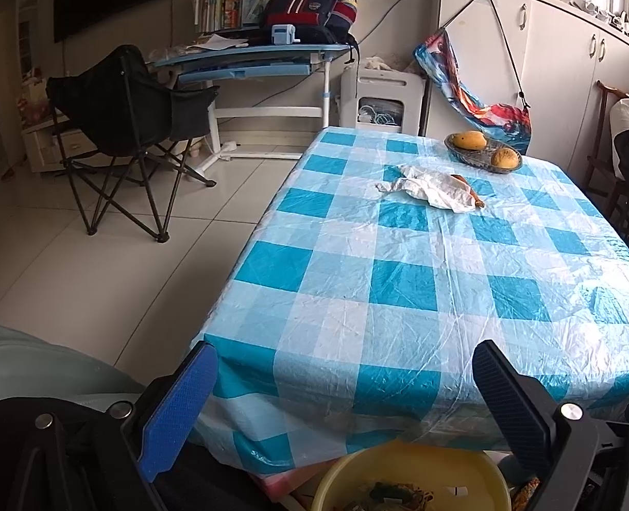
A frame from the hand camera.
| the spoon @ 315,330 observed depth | no spoon in view |
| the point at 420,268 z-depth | 270 millimetres |
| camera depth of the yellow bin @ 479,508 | 258 millimetres |
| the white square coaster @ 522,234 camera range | not in frame |
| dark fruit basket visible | YES |
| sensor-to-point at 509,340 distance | 200 millimetres |
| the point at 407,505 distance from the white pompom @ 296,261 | not in frame |
